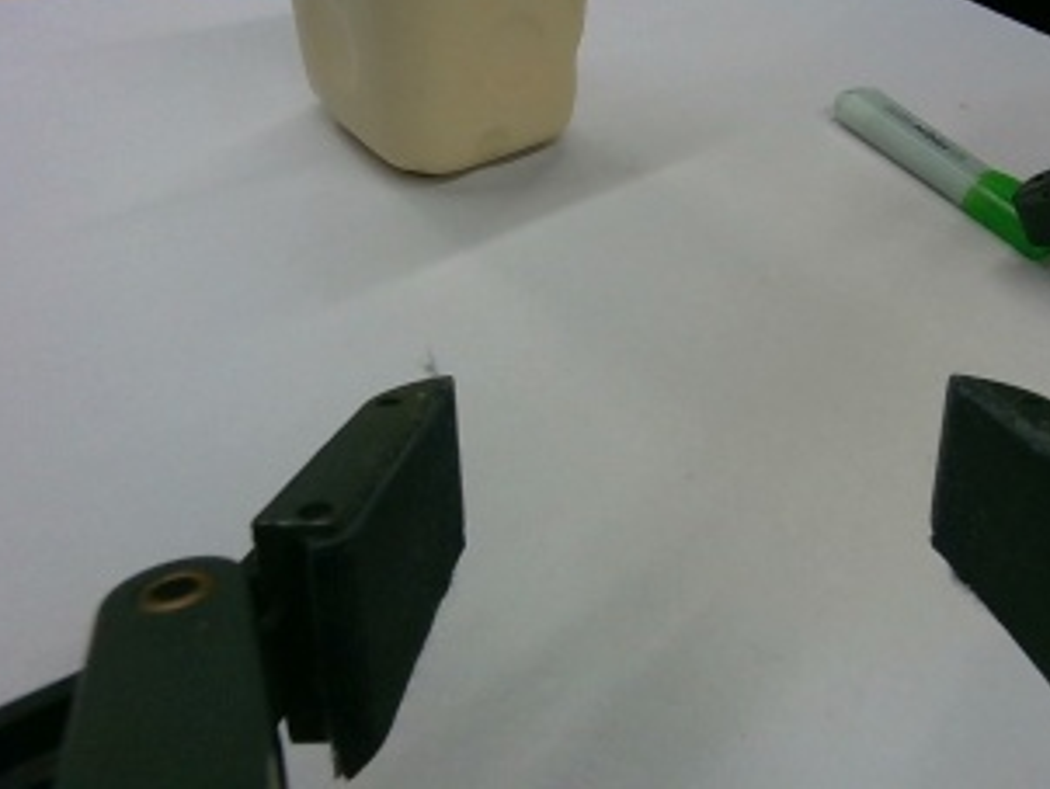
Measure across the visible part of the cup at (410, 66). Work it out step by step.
True size ≈ 9.6 cm
Endpoints: (307, 66), (575, 66)
Size in pixels = 575 − 307 = 268 px
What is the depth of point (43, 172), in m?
0.25
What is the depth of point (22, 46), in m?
0.30
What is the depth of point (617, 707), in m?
0.16
